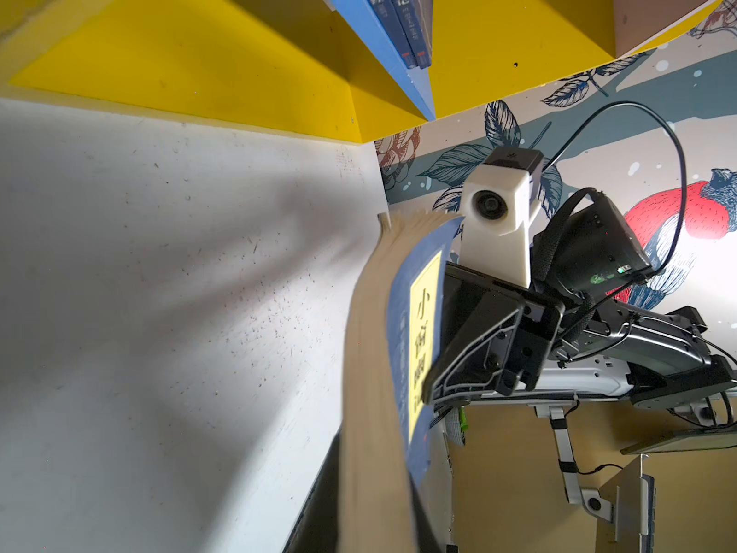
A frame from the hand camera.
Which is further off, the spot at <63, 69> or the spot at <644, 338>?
The spot at <644, 338>
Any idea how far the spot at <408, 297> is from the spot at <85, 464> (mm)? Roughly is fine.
155 millimeters
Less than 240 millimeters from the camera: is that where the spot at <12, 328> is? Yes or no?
Yes
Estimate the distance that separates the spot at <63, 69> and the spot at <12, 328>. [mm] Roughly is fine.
107 millimeters
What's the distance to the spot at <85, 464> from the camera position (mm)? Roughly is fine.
134 millimeters
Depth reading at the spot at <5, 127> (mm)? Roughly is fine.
123 millimeters
